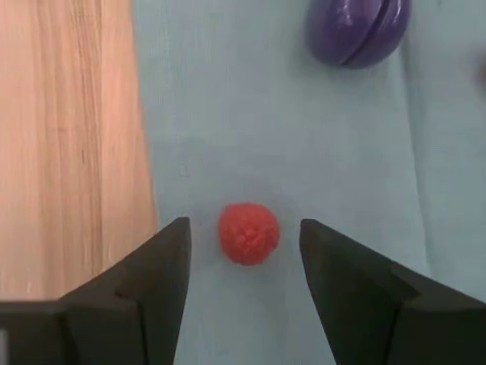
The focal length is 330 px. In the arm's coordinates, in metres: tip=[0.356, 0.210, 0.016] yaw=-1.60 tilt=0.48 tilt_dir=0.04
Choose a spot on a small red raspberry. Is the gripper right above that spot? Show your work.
Small red raspberry: at (247, 232)
Going straight down, the gripper lands at: (252, 236)
Offset right in the picture ≈ -0.002 m
Offset up in the picture ≈ 0.002 m
Picture right, in the arm's axes = (cos(yaw), sin(yaw)) = (cos(-1.60), sin(-1.60)) = (-0.029, -1.000)
Picture up, in the arm's axes = (-sin(yaw), cos(yaw)) = (1.000, -0.029)
Move = offset right × picture right + offset up × picture up = -0.002 × (-0.029, -1.000) + 0.002 × (1.000, -0.029) = (0.002, 0.002) m
New position = tip + move = (0.356, 0.210) + (0.002, 0.002) = (0.358, 0.212) m
Length of the move = √(0.002² + 0.002²) = 0.003 m
Lined up (within 0.02 m)? 0.003 < 0.02, so yes
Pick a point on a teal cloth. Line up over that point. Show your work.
Teal cloth: at (302, 152)
Going straight down, the gripper lands at: (252, 236)
Offset right in the picture ≈ 0.021 m
Offset up in the picture ≈ 0.033 m
Picture right, in the arm's axes = (cos(yaw), sin(yaw)) = (cos(-1.60), sin(-1.60)) = (-0.029, -1.000)
Picture up, in the arm's axes = (-sin(yaw), cos(yaw)) = (1.000, -0.029)
Move = offset right × picture right + offset up × picture up = 0.021 × (-0.029, -1.000) + 0.033 × (1.000, -0.029) = (0.032, -0.022) m
New position = tip + move = (0.356, 0.210) + (0.032, -0.022) = (0.388, 0.188) m
Length of the move = √(0.032² + (-0.022)²) = 0.039 m
Lined up before moving (within 0.02 m)? 0.039 ≥ 0.02, so no
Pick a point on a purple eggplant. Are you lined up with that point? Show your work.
Purple eggplant: at (356, 30)
Going straight down, the gripper lands at: (252, 236)
Offset right in the picture ≈ 0.034 m
Offset up in the picture ≈ 0.067 m
Picture right, in the arm's axes = (cos(yaw), sin(yaw)) = (cos(-1.60), sin(-1.60)) = (-0.029, -1.000)
Picture up, in the arm's axes = (-sin(yaw), cos(yaw)) = (1.000, -0.029)
Move = offset right × picture right + offset up × picture up = 0.034 × (-0.029, -1.000) + 0.067 × (1.000, -0.029) = (0.066, -0.036) m
New position = tip + move = (0.356, 0.210) + (0.066, -0.036) = (0.422, 0.174) m
Length of the move = √(0.066² + (-0.036)²) = 0.075 m
Lined up (within 0.02 m)? 0.075 ≥ 0.02, so no
